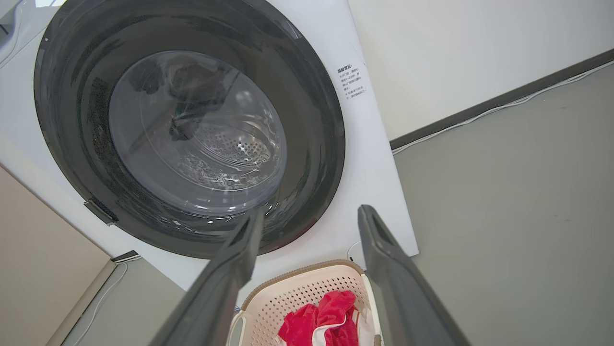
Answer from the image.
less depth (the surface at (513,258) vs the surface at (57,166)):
The surface at (57,166)
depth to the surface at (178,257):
54.2cm
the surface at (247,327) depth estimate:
49.5cm
